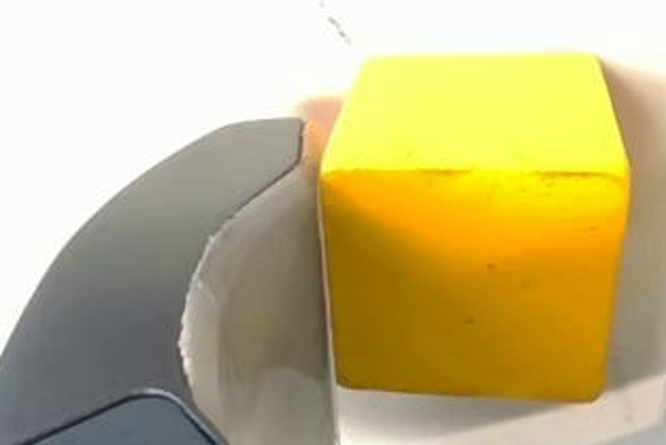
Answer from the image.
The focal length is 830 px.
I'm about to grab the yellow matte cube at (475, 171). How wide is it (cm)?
4
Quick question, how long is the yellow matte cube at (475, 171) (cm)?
5
